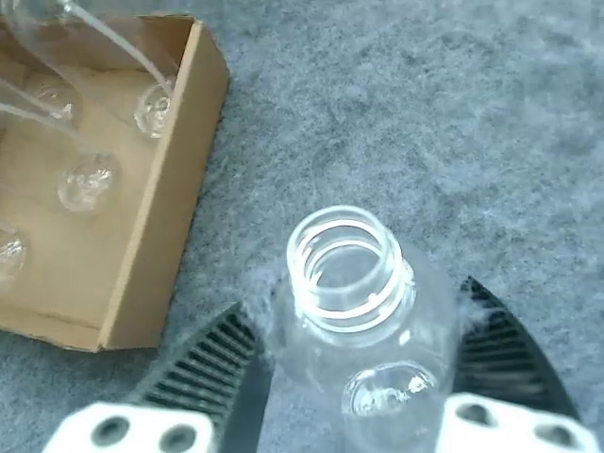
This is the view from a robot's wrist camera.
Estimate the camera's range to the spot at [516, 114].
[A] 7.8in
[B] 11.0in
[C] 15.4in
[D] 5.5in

A

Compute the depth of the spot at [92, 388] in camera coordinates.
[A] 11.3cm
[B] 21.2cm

B

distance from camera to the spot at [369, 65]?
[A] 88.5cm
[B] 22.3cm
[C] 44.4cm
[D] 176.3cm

B

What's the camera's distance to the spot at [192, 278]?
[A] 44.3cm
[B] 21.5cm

B

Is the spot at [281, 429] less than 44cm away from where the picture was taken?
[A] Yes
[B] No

A

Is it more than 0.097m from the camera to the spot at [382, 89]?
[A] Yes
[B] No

A

